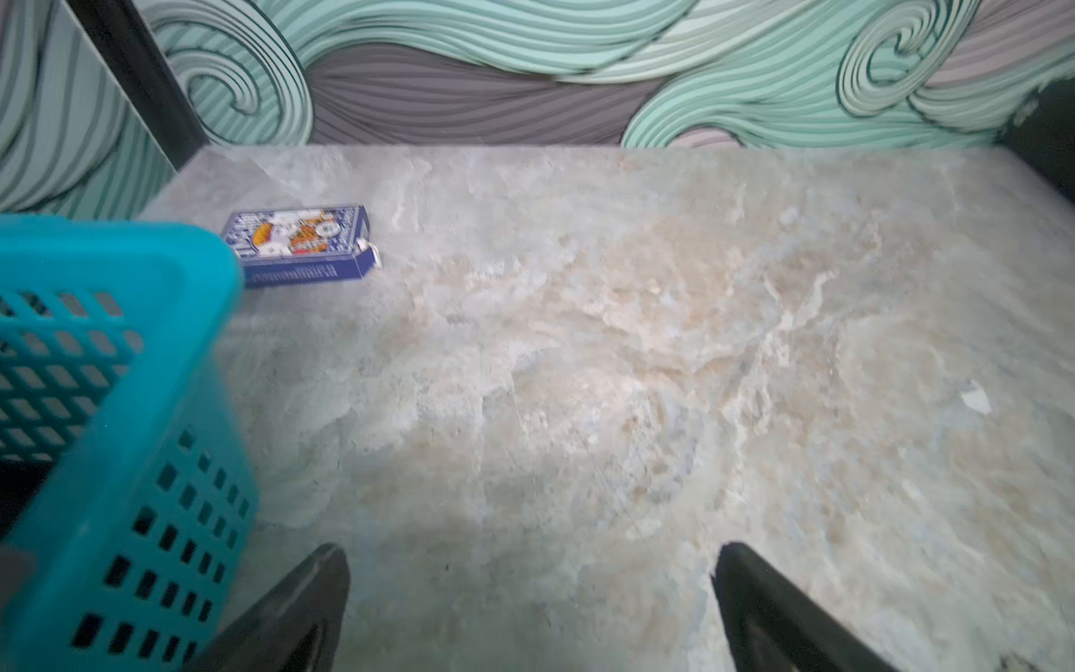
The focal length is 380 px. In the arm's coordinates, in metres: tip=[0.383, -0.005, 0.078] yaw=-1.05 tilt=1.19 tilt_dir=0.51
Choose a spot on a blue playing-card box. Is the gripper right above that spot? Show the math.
Blue playing-card box: pixel (300, 246)
Where the gripper would land: (528, 602)
Offset right in the picture ≈ -0.150 m
Offset up in the picture ≈ 0.181 m
Picture right, in the arm's axes = (cos(yaw), sin(yaw)) = (cos(-1.05), sin(-1.05)) = (0.498, -0.867)
Picture up, in the arm's axes = (-sin(yaw), cos(yaw)) = (0.867, 0.498)
Move = offset right × picture right + offset up × picture up = -0.150 × (0.498, -0.867) + 0.181 × (0.867, 0.498) = (0.082, 0.220) m
New position = tip + move = (0.383, -0.005) + (0.082, 0.220) = (0.465, 0.215) m
Length of the move = √(0.082² + 0.220²) = 0.235 m
Lined up (within 0.02 m)? 0.235 ≥ 0.02, so no
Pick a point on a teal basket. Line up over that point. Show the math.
Teal basket: pixel (117, 297)
Where the gripper would land: (528, 602)
Offset right in the picture ≈ -0.139 m
Offset up in the picture ≈ 0.068 m
Picture right, in the arm's axes = (cos(yaw), sin(yaw)) = (cos(-1.05), sin(-1.05)) = (0.498, -0.867)
Picture up, in the arm's axes = (-sin(yaw), cos(yaw)) = (0.867, 0.498)
Move = offset right × picture right + offset up × picture up = -0.139 × (0.498, -0.867) + 0.068 × (0.867, 0.498) = (-0.010, 0.154) m
New position = tip + move = (0.383, -0.005) + (-0.010, 0.154) = (0.373, 0.149) m
Length of the move = √((-0.010)² + 0.154²) = 0.154 m
Already lined up (within 0.02 m)? 0.154 ≥ 0.02, so no
